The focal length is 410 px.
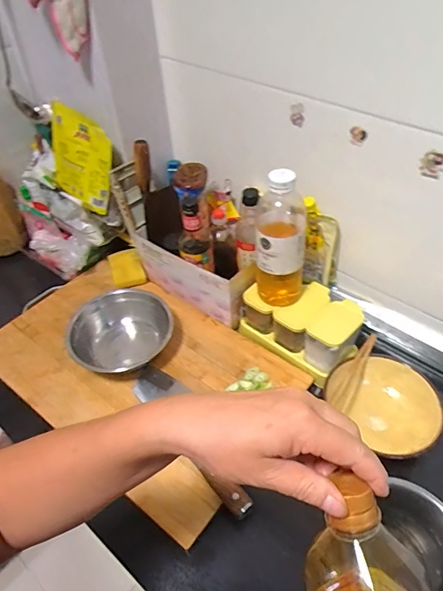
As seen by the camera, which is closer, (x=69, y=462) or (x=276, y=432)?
(x=276, y=432)

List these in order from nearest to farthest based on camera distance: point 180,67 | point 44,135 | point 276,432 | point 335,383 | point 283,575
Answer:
point 276,432 → point 283,575 → point 335,383 → point 180,67 → point 44,135

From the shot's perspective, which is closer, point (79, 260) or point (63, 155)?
point (63, 155)

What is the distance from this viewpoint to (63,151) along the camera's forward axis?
0.79m

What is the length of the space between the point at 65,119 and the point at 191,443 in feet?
2.18

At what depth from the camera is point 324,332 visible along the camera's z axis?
26.39 inches

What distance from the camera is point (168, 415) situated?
27.2 centimetres

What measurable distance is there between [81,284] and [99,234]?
12.0 centimetres

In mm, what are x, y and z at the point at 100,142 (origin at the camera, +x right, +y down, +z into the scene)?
(-210, -265, 735)

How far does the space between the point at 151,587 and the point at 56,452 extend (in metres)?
0.36

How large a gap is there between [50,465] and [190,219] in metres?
0.47

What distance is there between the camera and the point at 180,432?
26.1 cm

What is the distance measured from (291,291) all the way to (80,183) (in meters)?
0.45

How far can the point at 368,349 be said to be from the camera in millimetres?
673

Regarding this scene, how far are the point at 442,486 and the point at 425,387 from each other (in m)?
0.20

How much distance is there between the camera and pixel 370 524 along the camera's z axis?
0.25 metres

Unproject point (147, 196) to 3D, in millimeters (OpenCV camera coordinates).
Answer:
(-141, -189, 802)

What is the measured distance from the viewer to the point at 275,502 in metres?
0.58

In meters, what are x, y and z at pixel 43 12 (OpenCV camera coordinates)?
(-0.275, -0.437, 0.664)

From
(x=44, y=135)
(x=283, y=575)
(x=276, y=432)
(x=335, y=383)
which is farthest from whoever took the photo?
(x=44, y=135)

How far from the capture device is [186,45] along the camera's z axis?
2.489 feet

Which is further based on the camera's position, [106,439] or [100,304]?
[100,304]

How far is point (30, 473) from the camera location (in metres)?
0.31
